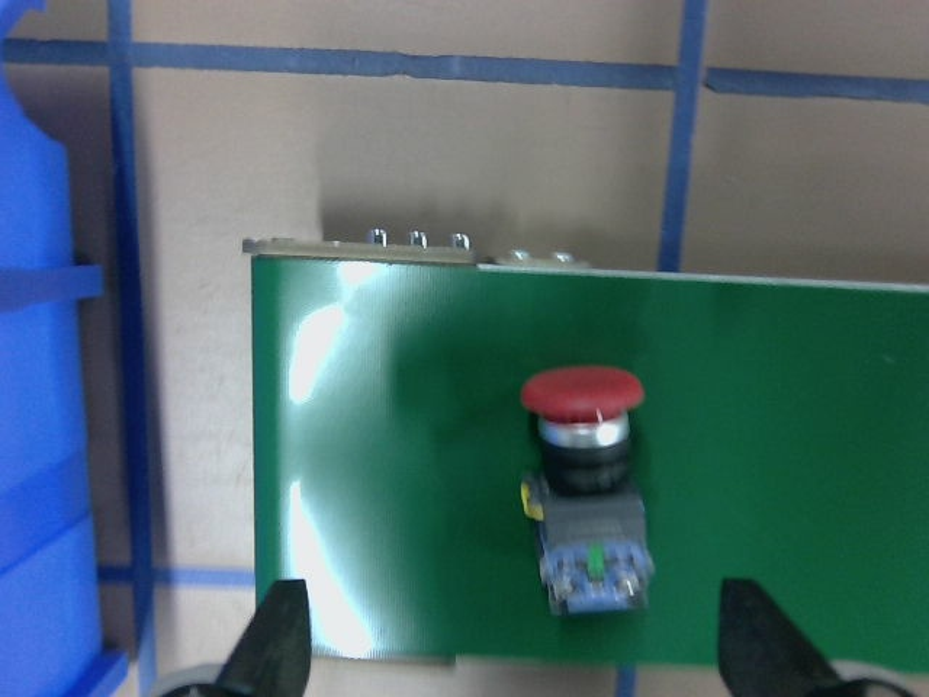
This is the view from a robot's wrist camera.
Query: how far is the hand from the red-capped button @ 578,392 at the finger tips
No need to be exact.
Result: 9 cm
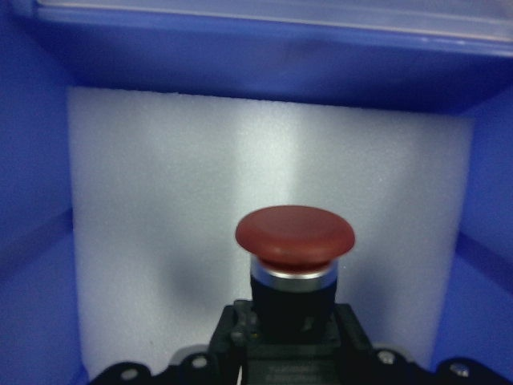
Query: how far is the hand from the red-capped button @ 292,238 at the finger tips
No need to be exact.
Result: 5 cm
